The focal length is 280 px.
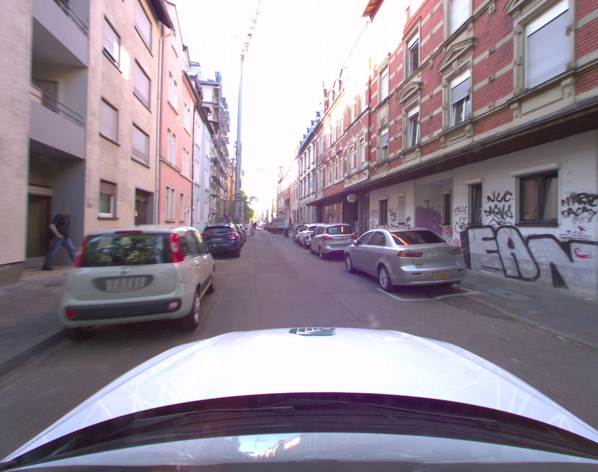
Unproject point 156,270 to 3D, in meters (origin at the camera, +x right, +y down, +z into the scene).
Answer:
(-1.86, 0.44, 3.81)

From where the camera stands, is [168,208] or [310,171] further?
[310,171]

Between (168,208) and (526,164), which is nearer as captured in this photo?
(526,164)

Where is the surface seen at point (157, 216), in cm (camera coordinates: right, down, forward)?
(-744, -105, 1514)

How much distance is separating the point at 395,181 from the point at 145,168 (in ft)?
38.9

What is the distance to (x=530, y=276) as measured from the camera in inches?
280

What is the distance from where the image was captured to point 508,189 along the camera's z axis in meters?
7.63

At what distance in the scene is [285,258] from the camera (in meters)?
12.5

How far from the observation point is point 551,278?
659 centimetres

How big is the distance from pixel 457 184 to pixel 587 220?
416cm

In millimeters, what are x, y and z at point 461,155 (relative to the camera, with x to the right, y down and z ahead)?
(4693, -2299, 7899)

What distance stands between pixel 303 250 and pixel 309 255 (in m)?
3.08

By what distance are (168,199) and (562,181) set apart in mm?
17621

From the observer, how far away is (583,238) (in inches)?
231

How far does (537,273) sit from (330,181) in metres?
20.3

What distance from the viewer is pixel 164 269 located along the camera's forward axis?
386 centimetres

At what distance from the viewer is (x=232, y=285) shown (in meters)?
7.18

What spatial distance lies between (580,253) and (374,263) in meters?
4.35

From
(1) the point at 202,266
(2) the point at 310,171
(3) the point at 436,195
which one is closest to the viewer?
(1) the point at 202,266

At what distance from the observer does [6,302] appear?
17.2 feet

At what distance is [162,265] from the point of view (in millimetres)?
3867

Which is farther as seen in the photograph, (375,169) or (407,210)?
(375,169)

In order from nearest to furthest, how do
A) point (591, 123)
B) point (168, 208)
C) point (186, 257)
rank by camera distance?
point (186, 257)
point (591, 123)
point (168, 208)
